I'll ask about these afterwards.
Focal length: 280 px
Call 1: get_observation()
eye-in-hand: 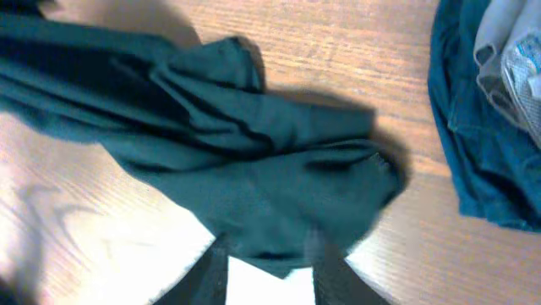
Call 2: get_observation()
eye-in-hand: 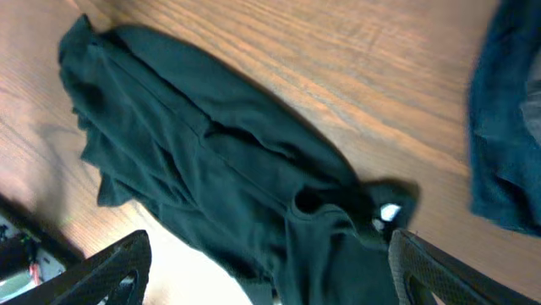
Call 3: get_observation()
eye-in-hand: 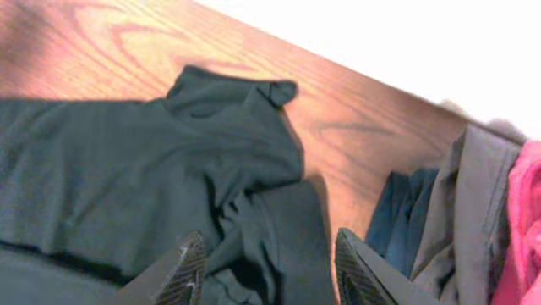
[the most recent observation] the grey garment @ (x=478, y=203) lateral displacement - right: 0.178 metres
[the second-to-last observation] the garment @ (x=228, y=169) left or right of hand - left
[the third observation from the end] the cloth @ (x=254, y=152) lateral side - left
